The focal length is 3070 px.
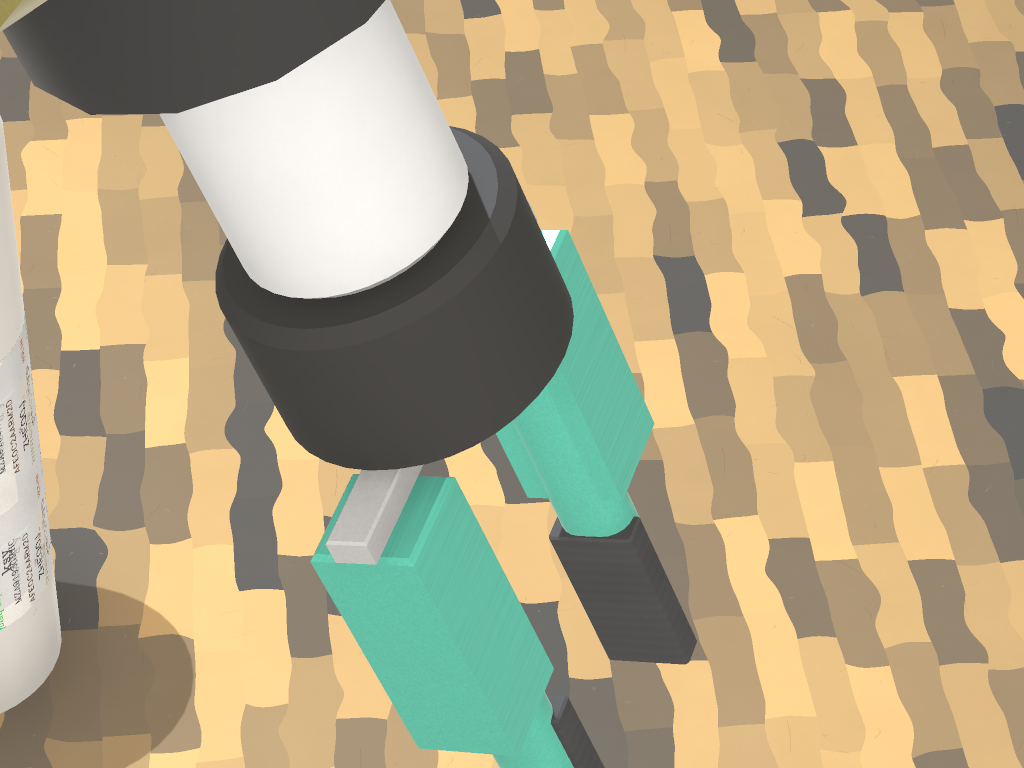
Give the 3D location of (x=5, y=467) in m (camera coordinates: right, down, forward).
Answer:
(-0.178, 0.029, 1.079)

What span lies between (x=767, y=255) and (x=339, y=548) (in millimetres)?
840

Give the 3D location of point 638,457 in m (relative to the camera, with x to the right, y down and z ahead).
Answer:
(0.026, 0.015, 0.624)

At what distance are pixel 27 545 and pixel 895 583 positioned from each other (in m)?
0.338

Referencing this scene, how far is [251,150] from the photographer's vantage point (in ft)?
1.662

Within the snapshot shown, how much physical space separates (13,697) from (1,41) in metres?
0.463

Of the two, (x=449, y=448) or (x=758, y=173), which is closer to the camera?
(x=449, y=448)

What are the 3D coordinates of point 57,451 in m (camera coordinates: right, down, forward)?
(-0.186, 0.028, 1.258)

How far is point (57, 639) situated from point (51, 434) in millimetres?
132

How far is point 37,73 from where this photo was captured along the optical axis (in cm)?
49.5

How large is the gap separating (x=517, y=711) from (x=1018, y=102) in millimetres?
940

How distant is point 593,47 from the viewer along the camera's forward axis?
4.922ft

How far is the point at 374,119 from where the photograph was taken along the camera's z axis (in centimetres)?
51.1

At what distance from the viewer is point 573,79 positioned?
1.478 meters

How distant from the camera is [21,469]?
109.0 centimetres

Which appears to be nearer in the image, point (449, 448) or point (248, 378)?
point (449, 448)

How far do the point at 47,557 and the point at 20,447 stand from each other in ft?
0.208

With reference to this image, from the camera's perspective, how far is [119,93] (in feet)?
1.584

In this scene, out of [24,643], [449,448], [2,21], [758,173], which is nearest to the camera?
[2,21]

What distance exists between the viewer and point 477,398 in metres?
0.540

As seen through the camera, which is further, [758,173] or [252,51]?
[758,173]

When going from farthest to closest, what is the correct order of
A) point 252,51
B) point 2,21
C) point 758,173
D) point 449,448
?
point 758,173, point 449,448, point 252,51, point 2,21

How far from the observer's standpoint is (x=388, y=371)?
0.531 meters
